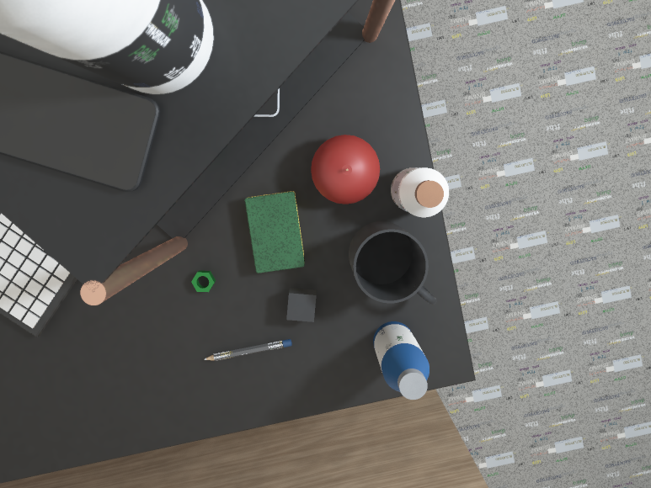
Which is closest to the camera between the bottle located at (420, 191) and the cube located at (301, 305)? The bottle.
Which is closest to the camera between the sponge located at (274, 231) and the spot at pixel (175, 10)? The spot at pixel (175, 10).
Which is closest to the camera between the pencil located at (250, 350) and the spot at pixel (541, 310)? The pencil located at (250, 350).
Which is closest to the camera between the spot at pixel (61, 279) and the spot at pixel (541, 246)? The spot at pixel (61, 279).
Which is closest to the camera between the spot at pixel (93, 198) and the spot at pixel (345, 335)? The spot at pixel (93, 198).
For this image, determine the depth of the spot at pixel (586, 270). ~144.8 cm.
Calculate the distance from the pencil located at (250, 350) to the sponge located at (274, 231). ~16.4 cm.
